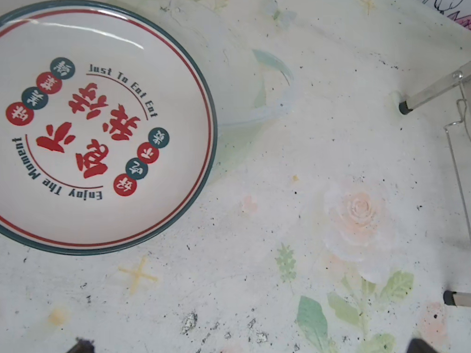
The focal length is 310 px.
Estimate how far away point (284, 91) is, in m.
0.356
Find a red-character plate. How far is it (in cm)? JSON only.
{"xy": [72, 92], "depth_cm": 27.0}
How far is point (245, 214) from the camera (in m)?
0.312
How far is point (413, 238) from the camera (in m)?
0.379
